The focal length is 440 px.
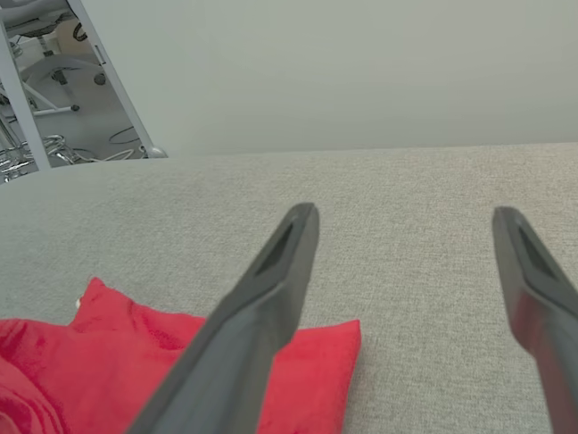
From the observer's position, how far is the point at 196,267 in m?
0.36

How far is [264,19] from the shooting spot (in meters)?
0.66

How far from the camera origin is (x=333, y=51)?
2.104ft

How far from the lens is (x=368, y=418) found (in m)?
0.22

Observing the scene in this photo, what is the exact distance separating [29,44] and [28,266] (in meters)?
2.81

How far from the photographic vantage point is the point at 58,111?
8.225 ft

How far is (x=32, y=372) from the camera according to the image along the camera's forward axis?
0.27 m

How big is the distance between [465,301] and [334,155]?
252 mm

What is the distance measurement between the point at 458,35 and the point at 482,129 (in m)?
0.14

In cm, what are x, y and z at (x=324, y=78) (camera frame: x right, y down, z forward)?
(5.3, -21.8, 67.7)

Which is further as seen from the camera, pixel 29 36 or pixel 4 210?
pixel 29 36

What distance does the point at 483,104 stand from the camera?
57.4 centimetres

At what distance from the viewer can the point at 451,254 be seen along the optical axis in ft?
0.93

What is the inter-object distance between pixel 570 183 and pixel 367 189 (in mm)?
170

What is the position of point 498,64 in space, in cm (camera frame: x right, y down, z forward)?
(27.6, -20.4, 53.1)

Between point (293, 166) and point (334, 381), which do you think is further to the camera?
point (293, 166)

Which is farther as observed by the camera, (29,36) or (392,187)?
(29,36)

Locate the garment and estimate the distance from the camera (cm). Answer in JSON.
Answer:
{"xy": [115, 374], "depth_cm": 25.5}
